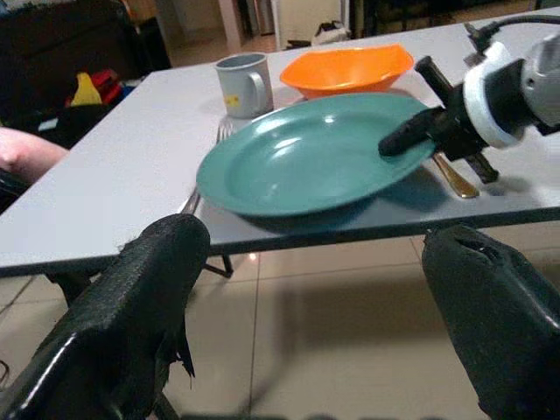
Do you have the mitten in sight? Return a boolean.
False
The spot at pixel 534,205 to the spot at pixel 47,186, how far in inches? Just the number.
21.7
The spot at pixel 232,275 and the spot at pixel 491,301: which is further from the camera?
spot at pixel 232,275
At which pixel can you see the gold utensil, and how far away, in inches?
454,175, 13.5 inches
